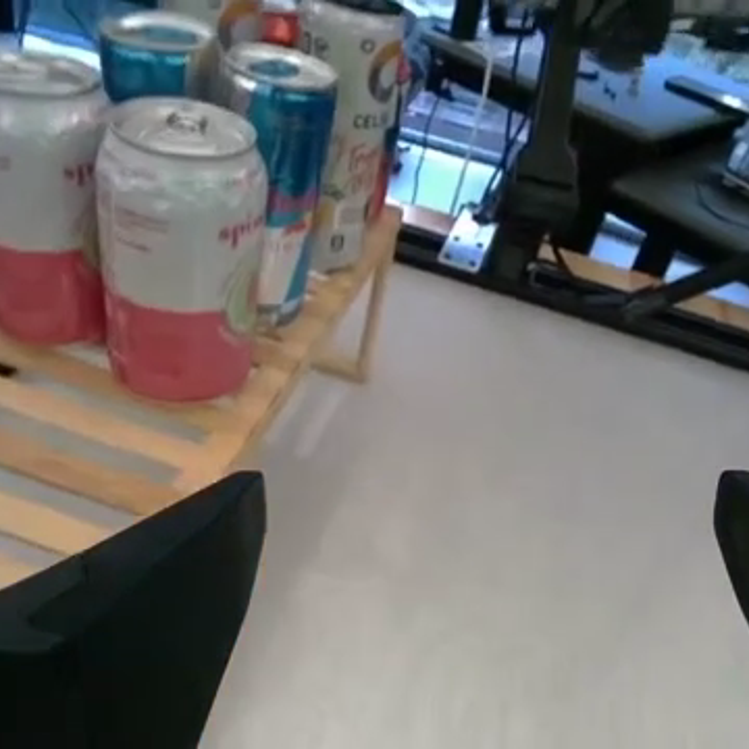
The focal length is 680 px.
What is the depth value of the pink-and-white canned beverage at (182, 184) (inches)? Round it. Number only. -> 9
How far from the camera would you say the lid at (169, 125) is (inches)? Round it. Number only. -> 10
Give me a length estimate for the pink-and-white canned beverage at (182, 184). Use inches. Round it. Number only. -> 5
Quick one: is the pink-and-white canned beverage at (182, 184) under 1 inch wide? (yes/no) -> no
Estimate the distance from the camera to the blue can at (159, 44). Use inches. Round it. Number only. -> 11
